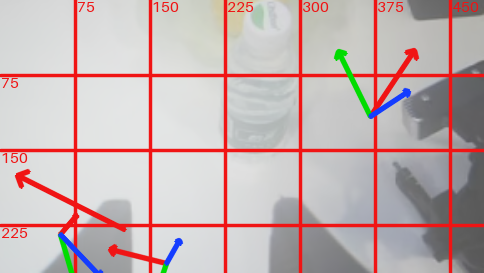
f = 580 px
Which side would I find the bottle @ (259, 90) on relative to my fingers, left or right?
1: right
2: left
1
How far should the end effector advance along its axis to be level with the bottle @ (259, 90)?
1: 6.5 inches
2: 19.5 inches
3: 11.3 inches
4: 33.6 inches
3
